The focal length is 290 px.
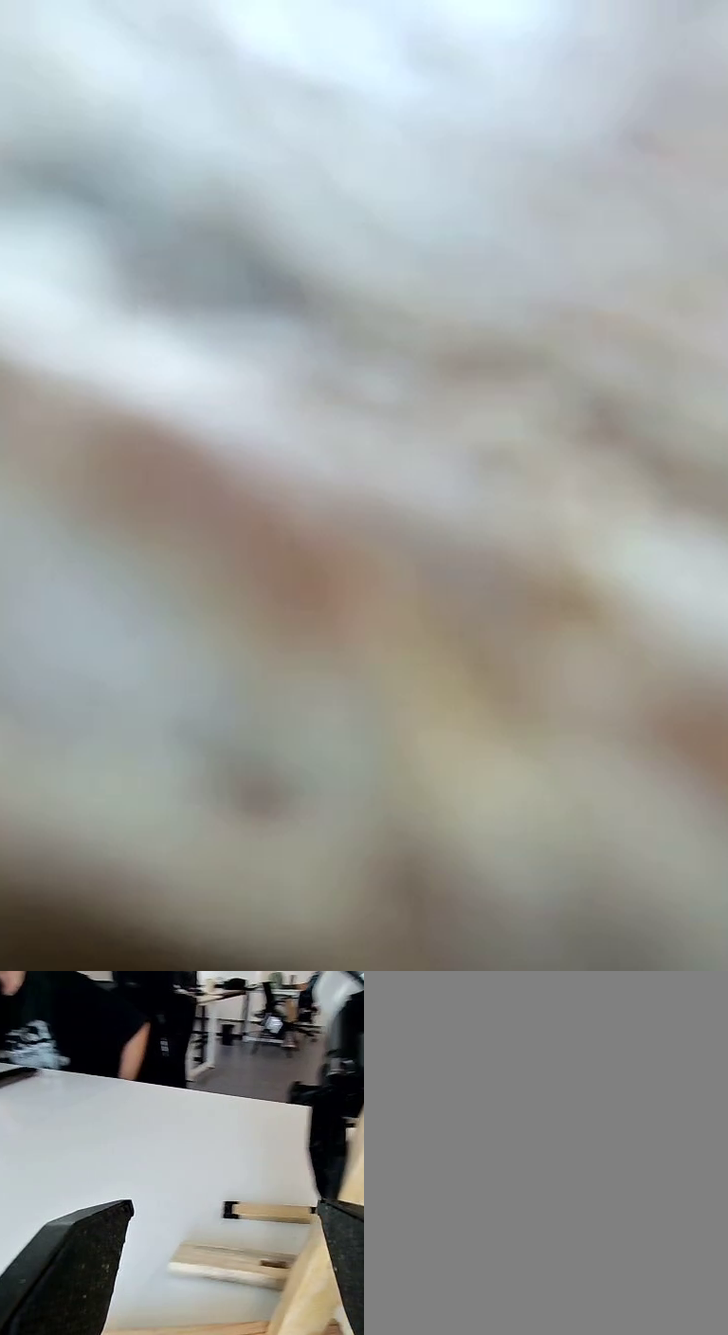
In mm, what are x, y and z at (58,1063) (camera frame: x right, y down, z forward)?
(-353, -254, 920)

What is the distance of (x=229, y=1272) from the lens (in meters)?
0.263

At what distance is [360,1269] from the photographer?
6.4 cm

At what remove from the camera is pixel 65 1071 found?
91.3cm

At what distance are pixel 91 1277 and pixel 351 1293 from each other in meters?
0.068

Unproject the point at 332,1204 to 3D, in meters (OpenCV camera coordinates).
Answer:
(0.046, 0.016, 0.082)

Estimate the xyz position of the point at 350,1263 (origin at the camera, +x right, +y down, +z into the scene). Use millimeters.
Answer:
(44, 29, 68)

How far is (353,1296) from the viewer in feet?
0.221

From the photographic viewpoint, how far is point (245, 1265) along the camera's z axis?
26.9 centimetres

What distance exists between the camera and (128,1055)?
939 mm

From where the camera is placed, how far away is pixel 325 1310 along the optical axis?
0.581ft

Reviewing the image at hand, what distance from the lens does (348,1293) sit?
0.228 feet

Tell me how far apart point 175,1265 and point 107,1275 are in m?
0.206

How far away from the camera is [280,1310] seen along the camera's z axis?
0.636ft

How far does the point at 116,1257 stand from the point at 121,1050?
3.020 ft
